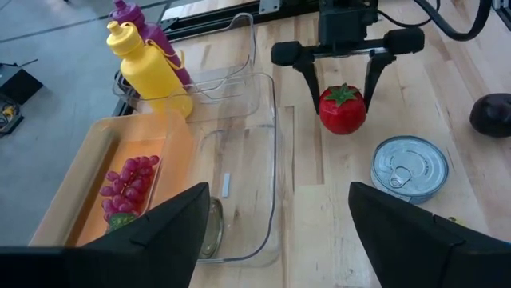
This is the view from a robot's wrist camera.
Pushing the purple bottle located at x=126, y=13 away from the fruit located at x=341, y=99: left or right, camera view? Left.
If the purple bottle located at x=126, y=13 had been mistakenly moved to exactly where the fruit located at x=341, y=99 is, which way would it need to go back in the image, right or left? Left.
